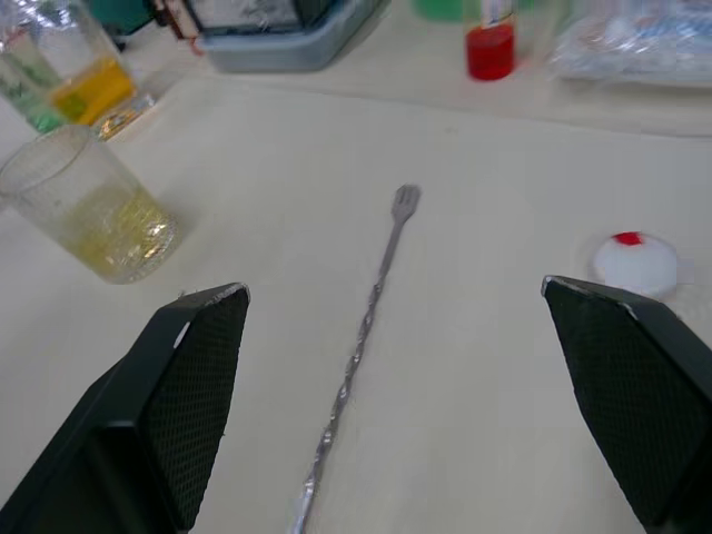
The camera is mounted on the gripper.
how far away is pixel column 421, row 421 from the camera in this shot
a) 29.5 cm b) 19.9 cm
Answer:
b
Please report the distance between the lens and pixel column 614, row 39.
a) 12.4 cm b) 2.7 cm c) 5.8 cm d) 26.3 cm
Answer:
d
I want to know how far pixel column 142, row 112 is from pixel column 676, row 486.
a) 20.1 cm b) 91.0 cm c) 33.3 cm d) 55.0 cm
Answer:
d
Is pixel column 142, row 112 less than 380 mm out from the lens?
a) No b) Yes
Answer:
a
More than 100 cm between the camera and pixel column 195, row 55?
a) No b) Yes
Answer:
a
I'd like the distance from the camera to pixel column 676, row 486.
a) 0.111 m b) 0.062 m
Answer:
b
